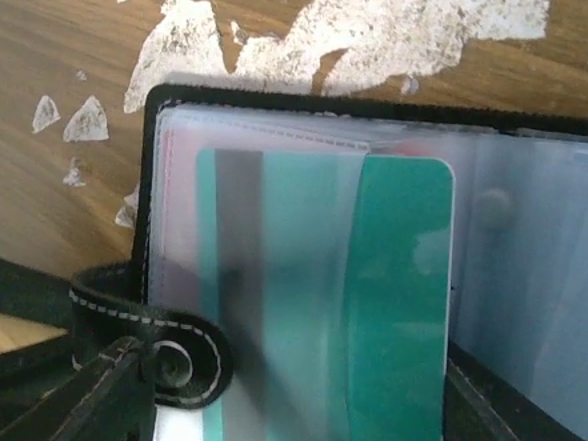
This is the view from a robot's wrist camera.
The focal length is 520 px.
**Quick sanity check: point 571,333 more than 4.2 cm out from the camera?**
yes

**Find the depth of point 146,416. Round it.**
around 10 cm

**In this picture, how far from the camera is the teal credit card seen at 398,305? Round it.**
around 8 cm

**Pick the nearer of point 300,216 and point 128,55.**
point 300,216

